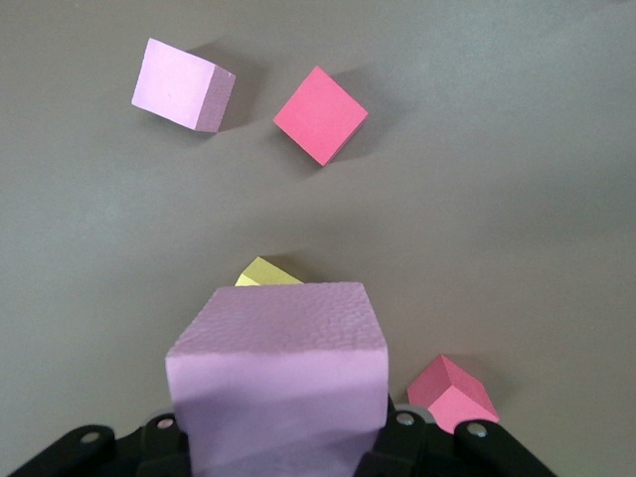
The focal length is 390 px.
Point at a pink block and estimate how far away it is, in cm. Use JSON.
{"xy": [321, 116], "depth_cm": 32.6}
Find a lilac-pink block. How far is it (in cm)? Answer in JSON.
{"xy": [276, 370], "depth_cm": 10.0}
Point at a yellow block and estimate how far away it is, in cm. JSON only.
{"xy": [259, 272], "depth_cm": 39.0}
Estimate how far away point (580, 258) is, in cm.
38.7
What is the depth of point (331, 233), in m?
0.410
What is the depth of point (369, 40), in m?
0.363
